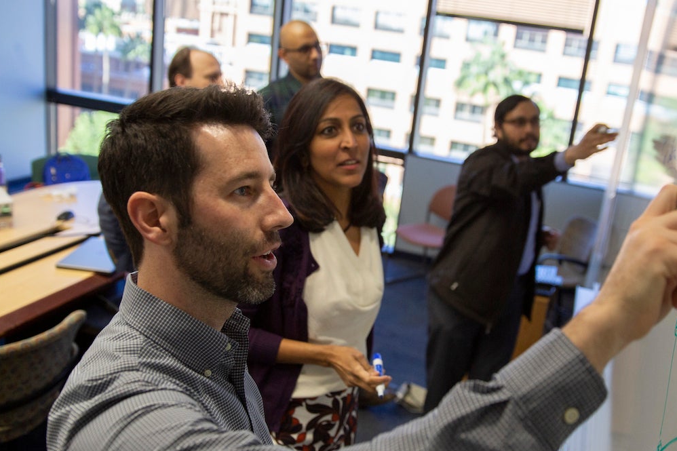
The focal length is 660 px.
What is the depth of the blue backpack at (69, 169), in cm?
508.6
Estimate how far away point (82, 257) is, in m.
3.178
